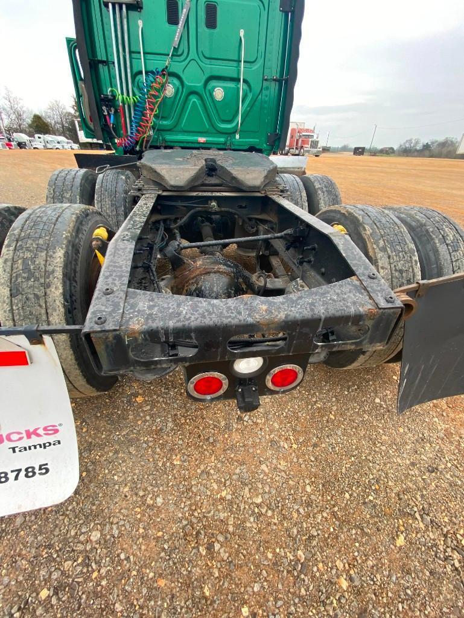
(1) how far apart the air line hose near (145, 108) and the truck tire near (384, 260)
Report lengths in meters. No need to be exact. Number only.
Solution: 2.8
(2) What is the depth value of the air line hose near (145, 108), in meters? No need to be exact. Number only.
Solution: 3.4
(3) Give me the depth of the truck tire near (384, 260). Report lengths in meters. No need to be exact. Number only.
Solution: 2.0
